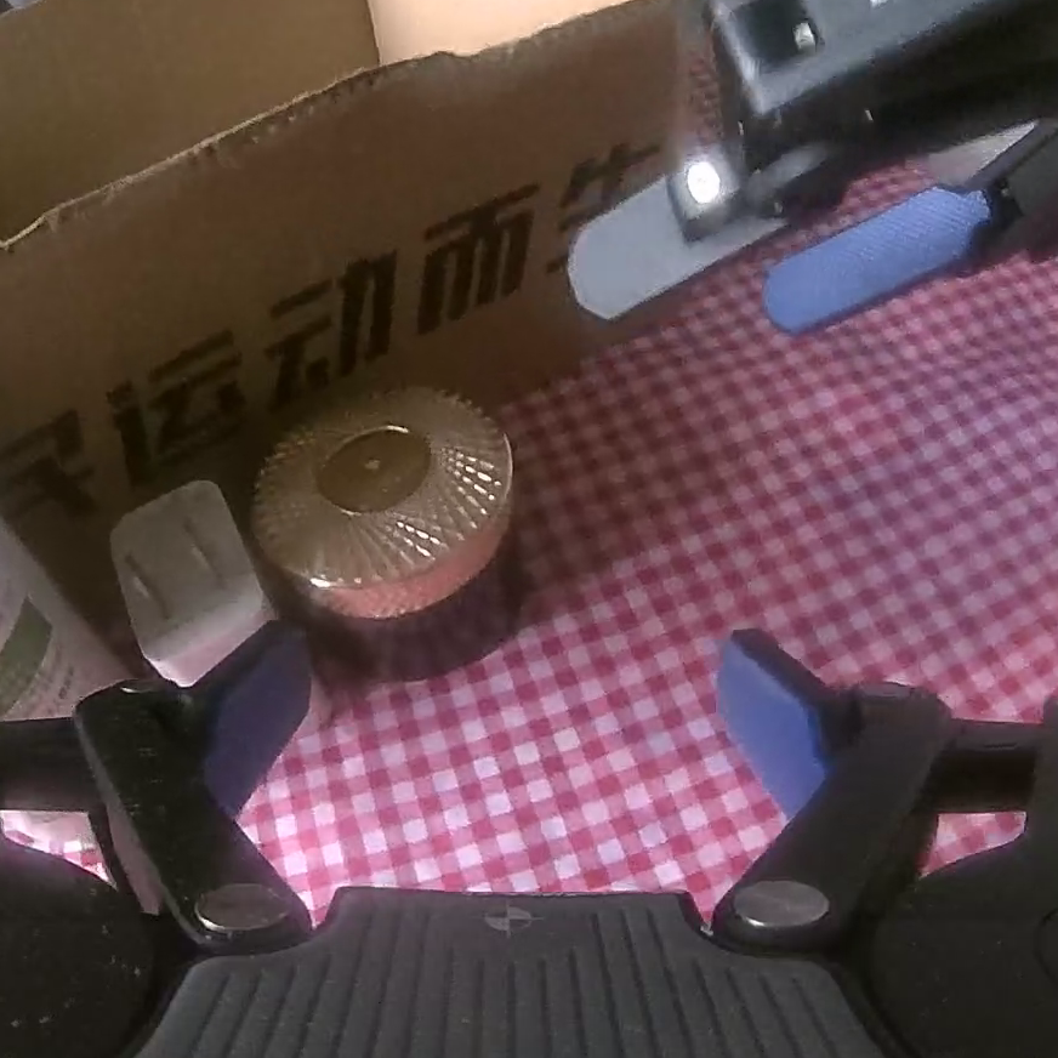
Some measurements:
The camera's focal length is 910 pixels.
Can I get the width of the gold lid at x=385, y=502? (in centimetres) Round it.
5 centimetres
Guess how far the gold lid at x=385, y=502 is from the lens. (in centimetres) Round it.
Looks like 18 centimetres.
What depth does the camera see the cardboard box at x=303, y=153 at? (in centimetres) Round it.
It's 17 centimetres away.
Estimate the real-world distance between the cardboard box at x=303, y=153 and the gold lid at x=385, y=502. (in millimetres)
70 millimetres
